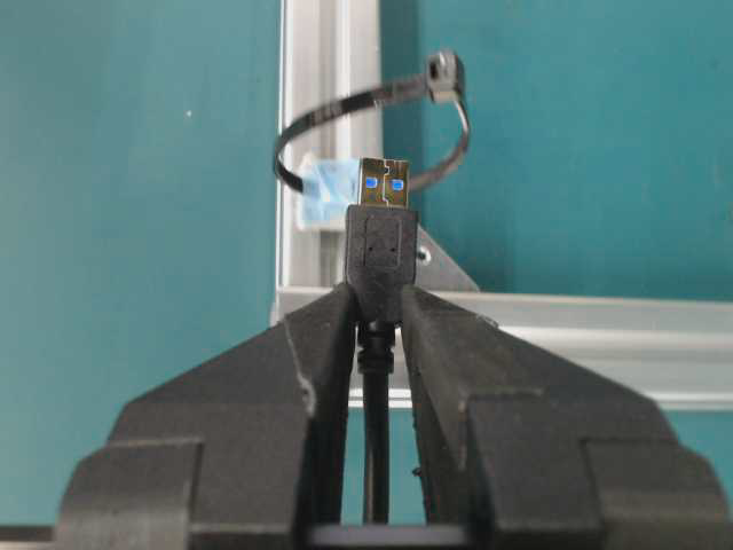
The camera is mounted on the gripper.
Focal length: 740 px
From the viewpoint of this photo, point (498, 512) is 6.4cm away.
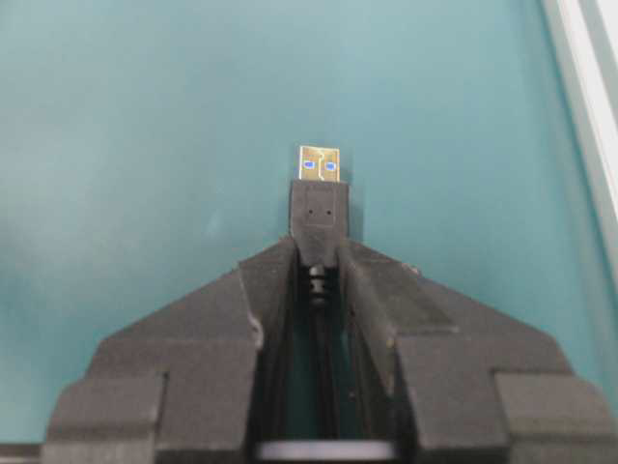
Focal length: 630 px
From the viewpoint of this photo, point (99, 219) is 15.6cm away.
